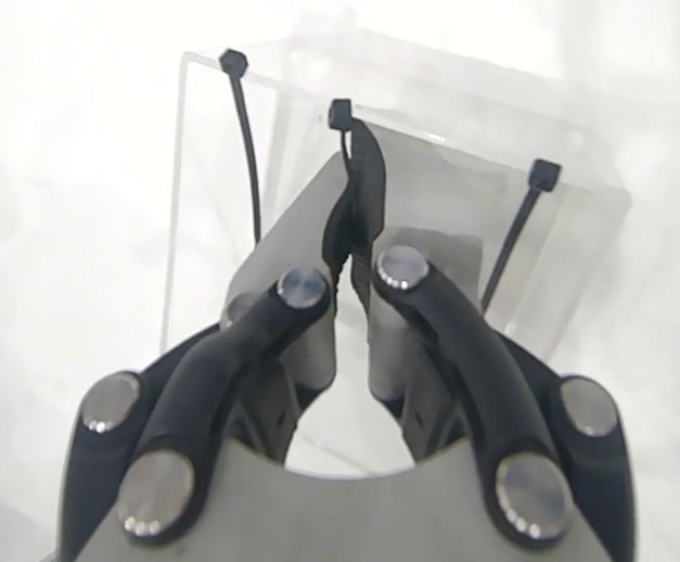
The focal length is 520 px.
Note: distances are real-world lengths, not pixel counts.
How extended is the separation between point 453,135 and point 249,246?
0.082 meters

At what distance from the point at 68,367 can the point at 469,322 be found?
232 millimetres

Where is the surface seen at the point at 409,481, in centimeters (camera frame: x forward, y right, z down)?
(6.8, 0.9, 2.3)

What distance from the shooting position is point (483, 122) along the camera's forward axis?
0.121 m

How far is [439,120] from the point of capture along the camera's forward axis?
12.5 centimetres

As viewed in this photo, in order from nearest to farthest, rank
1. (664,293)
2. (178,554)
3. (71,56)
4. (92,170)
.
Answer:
(178,554)
(664,293)
(71,56)
(92,170)

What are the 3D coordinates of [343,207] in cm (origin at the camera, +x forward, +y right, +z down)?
(10.3, 0.2, -1.6)

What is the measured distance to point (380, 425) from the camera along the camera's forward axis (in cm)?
19.5

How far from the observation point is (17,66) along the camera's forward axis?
170 millimetres

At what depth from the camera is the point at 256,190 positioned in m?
0.160

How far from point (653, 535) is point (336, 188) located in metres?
0.156

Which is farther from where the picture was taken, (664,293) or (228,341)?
(664,293)

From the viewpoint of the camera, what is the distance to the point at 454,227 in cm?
9.4

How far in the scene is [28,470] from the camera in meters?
0.326

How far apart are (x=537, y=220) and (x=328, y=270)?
70 mm

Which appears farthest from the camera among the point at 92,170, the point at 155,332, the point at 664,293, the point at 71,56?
the point at 155,332

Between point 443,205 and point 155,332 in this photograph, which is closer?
point 443,205

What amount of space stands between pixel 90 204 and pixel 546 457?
0.184 meters

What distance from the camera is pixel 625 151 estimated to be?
11.2cm

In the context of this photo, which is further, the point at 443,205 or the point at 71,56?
the point at 71,56

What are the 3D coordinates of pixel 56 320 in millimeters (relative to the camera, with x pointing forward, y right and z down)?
(241, -128, 15)

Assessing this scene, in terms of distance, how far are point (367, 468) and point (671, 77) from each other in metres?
0.171

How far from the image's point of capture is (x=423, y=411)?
0.285 feet
